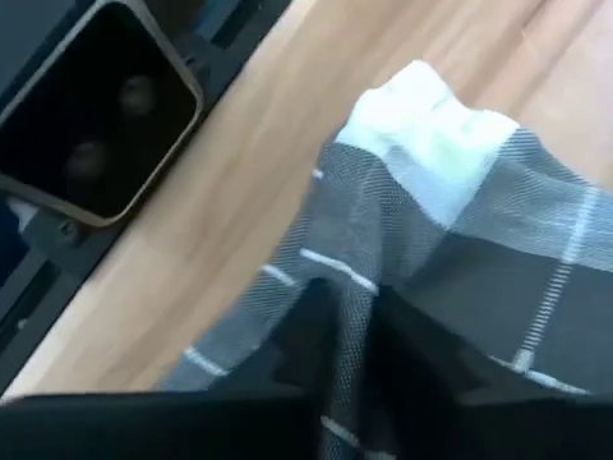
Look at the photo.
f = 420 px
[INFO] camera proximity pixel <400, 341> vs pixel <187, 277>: Pixel <400, 341>
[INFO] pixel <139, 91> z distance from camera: 9.4 centimetres
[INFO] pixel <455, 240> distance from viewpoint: 10.4 centimetres
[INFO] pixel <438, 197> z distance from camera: 10.3 centimetres
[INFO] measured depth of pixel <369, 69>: 11.3 centimetres
